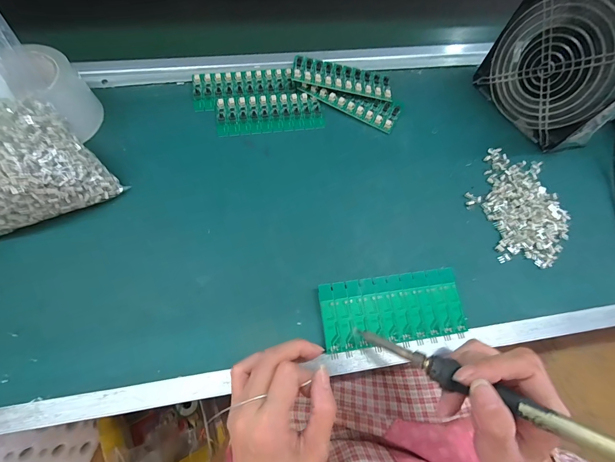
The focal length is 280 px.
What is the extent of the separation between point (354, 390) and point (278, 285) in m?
0.247

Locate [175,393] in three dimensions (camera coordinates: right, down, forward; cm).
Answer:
(-11.3, 13.8, 23.9)

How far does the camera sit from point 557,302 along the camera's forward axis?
0.290 meters

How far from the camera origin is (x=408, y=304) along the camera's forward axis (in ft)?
0.902

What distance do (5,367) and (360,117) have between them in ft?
1.474

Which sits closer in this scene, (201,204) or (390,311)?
(390,311)

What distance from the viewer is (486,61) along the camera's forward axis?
15.08 inches

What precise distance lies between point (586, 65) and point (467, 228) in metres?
0.207

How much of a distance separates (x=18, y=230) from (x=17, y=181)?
0.079 metres

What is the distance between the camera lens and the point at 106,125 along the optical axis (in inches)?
13.96

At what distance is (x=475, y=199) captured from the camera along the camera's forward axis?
0.336 metres

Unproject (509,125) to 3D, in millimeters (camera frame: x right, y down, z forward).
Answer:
(279, -146, 388)

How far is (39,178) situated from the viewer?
25.7 centimetres

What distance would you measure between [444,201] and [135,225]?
0.350 meters

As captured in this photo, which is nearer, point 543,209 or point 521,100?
point 543,209

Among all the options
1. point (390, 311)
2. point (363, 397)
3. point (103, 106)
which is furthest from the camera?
point (363, 397)

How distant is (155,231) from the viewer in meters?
0.299

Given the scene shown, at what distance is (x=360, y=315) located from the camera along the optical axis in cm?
26.9

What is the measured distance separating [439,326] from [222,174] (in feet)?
0.937

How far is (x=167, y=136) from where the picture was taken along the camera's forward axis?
0.355m

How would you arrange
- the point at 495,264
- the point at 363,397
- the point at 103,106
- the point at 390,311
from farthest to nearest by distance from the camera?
the point at 363,397 > the point at 103,106 > the point at 495,264 > the point at 390,311

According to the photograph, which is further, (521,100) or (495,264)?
(521,100)

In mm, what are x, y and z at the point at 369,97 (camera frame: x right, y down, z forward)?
(85, -182, 384)
